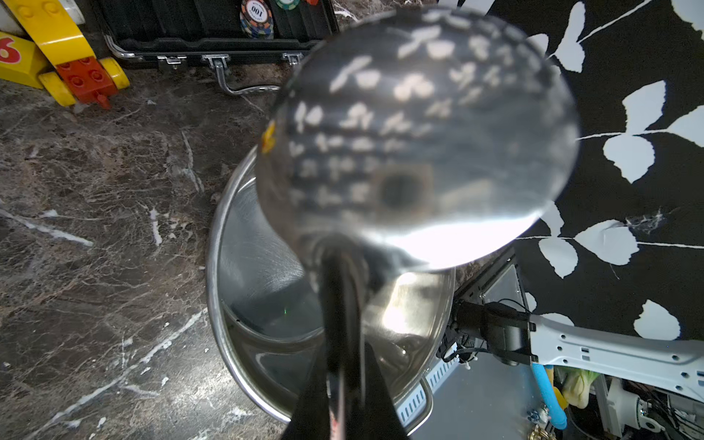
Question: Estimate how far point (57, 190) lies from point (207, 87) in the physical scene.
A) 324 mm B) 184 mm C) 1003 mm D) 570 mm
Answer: B)

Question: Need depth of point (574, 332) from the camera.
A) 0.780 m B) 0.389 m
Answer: B)

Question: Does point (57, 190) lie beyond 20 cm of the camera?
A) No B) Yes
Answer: B)

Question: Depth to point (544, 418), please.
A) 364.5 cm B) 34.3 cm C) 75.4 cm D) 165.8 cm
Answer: C)

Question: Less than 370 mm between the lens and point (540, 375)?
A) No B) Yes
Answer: A)

